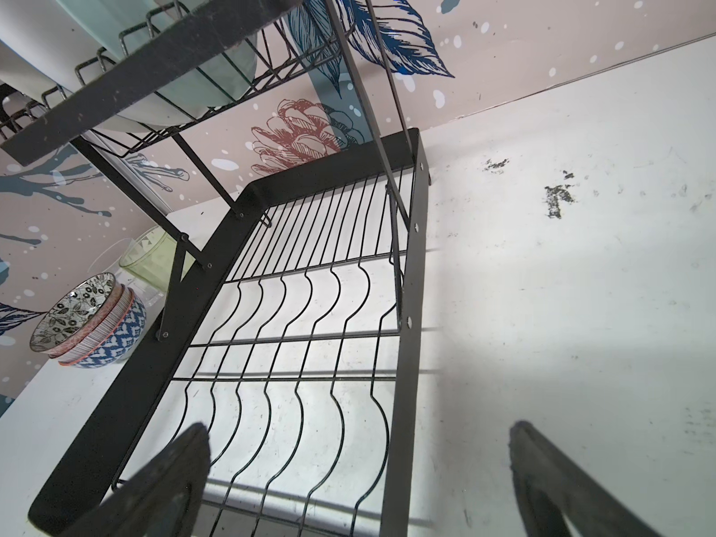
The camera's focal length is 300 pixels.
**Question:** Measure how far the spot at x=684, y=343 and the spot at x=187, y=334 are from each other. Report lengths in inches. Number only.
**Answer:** 17.2

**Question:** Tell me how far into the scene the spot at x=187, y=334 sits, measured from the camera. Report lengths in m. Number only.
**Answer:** 0.356

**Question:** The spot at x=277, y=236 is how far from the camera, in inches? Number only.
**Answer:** 17.5

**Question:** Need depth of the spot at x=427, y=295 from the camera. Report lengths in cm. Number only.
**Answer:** 29.3

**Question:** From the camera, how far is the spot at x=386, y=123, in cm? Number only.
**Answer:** 54.4

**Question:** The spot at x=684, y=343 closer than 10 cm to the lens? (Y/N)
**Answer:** N

